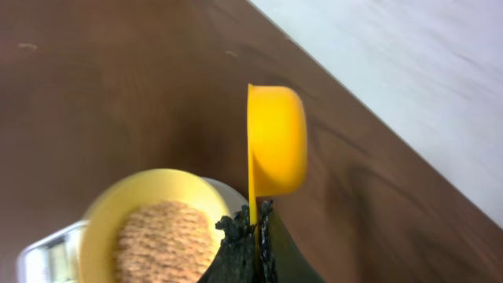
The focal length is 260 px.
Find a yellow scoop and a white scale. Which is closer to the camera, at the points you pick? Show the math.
Yellow scoop: at (277, 119), depth ≈ 12.1 cm
White scale: at (48, 259), depth ≈ 24.4 cm
Compare the depths: 12.1 < 24.4
Answer: yellow scoop
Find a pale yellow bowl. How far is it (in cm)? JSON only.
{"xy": [154, 185], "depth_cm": 24.3}
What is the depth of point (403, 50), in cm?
33.0
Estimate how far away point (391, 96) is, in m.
0.372
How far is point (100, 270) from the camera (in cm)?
20.7
